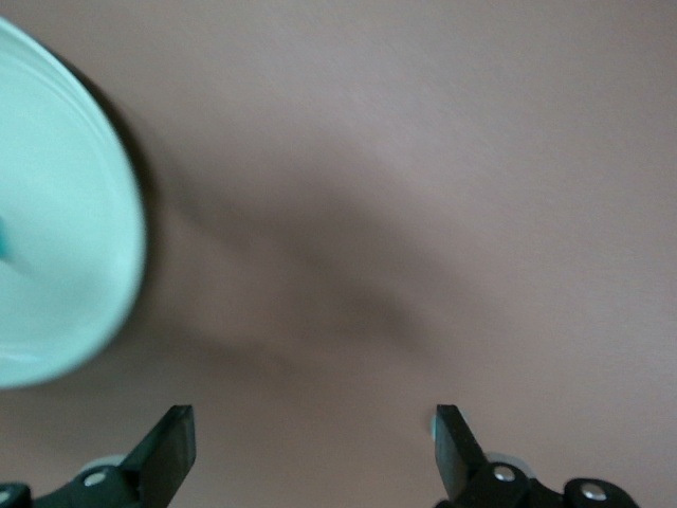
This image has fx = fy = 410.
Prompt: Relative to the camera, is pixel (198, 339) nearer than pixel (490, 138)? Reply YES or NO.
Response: NO

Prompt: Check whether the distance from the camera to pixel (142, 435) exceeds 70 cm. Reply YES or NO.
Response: NO

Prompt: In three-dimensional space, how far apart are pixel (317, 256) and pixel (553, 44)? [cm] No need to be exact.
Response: 16 cm

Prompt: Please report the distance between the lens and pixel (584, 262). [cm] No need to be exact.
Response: 23 cm

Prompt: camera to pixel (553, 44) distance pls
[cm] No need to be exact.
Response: 20 cm

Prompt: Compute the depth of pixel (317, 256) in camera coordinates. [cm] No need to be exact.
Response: 24 cm

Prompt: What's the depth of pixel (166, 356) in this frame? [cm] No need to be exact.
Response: 26 cm

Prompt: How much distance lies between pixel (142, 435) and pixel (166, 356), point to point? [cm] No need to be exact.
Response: 6 cm

